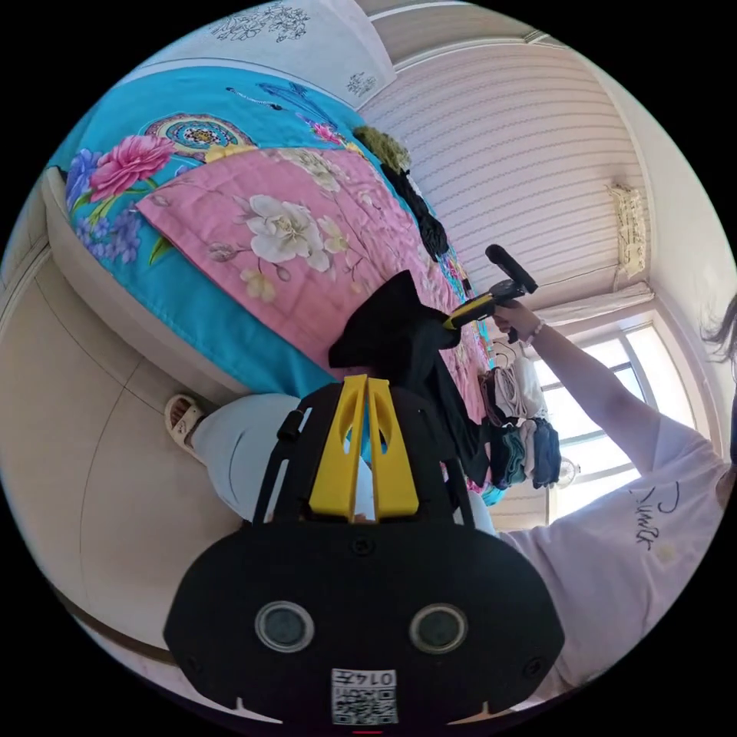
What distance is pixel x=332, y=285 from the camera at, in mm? 293 millimetres.
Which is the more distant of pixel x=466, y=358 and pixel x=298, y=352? Pixel x=466, y=358.
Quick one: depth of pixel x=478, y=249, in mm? 1824 millimetres.
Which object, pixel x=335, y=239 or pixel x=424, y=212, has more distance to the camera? Pixel x=424, y=212.
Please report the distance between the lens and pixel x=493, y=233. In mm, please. 1642 millimetres.
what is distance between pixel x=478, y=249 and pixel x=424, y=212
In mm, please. 1144 millimetres.
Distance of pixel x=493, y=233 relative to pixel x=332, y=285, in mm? 2211 millimetres.
